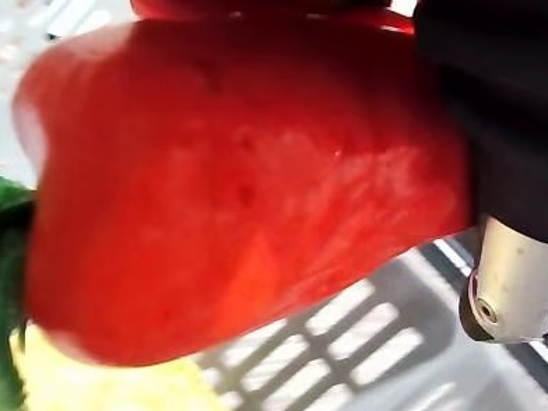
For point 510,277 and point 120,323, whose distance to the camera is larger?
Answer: point 510,277
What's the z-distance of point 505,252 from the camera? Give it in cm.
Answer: 8.0
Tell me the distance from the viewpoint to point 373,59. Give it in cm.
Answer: 7.0
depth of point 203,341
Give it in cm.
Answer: 6.5
